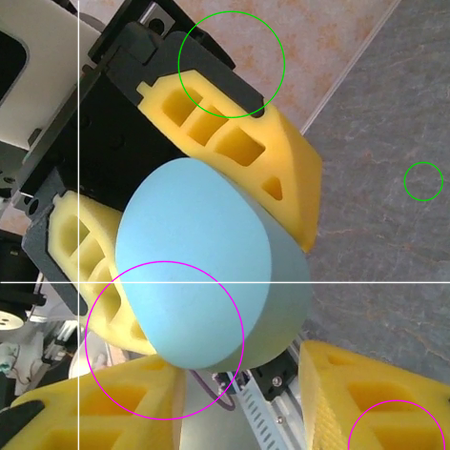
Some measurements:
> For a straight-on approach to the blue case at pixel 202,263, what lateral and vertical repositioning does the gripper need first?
9 millimetres left / 30 millimetres up.
